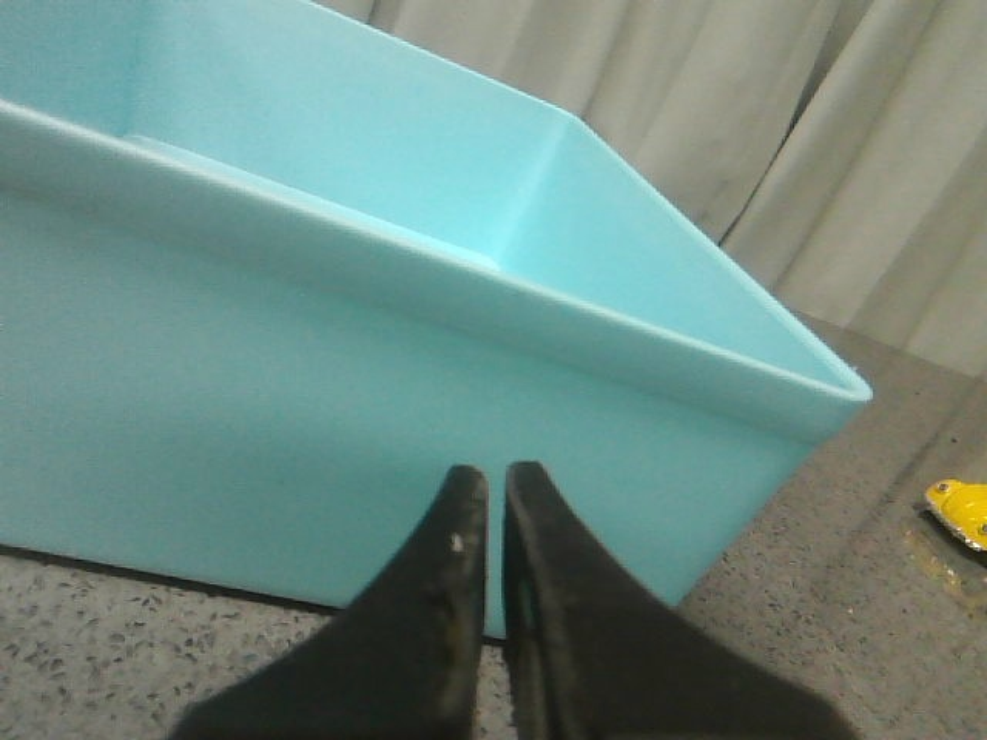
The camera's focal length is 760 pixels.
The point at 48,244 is 8 centimeters above the tabletop.
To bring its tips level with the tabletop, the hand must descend 8 centimeters.
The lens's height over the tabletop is 15 centimeters.
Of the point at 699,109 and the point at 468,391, the point at 699,109 is higher.
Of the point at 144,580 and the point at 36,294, the point at 36,294 is higher.
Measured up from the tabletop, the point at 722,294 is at 10 centimeters.
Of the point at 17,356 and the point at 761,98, the point at 17,356 is lower.
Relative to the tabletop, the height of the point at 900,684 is 0 centimeters.
